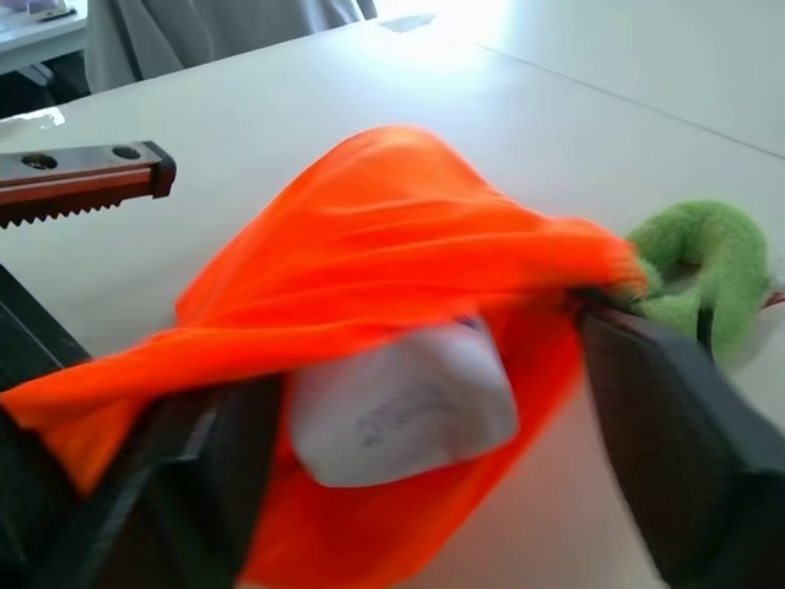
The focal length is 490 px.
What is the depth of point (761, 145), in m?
0.235
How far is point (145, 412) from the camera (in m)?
0.065
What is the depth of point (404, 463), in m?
0.089
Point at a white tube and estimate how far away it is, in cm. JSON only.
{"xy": [405, 405], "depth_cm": 8.1}
